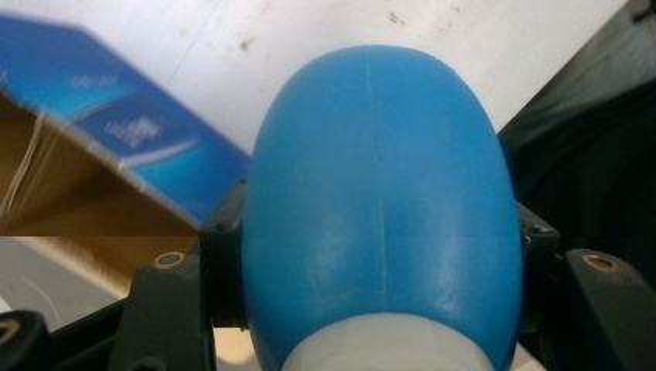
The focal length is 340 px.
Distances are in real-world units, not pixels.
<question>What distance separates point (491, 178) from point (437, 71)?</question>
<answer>3.0 centimetres</answer>
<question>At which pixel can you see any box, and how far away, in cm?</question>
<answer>(101, 147), 19.4 centimetres</answer>
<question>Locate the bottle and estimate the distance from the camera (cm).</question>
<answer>(379, 201), 6.6 centimetres</answer>
